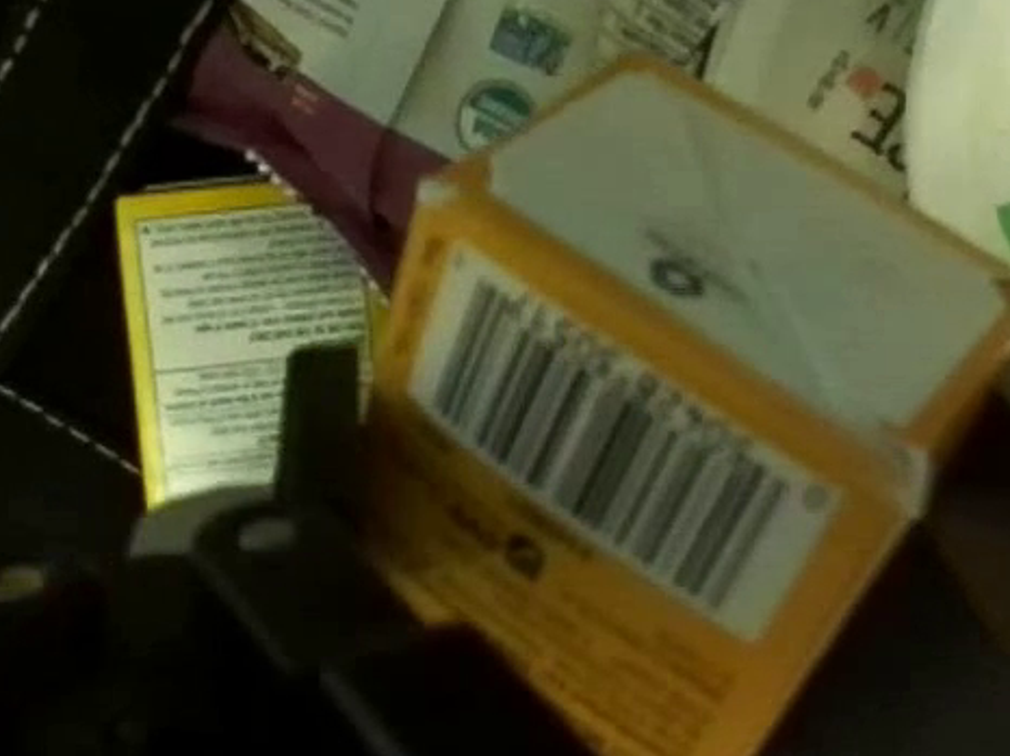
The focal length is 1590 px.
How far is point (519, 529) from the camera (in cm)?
15.8
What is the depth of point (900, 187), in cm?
26.8
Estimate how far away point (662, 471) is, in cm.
14.8
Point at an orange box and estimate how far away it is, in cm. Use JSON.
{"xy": [696, 339], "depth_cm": 14.4}
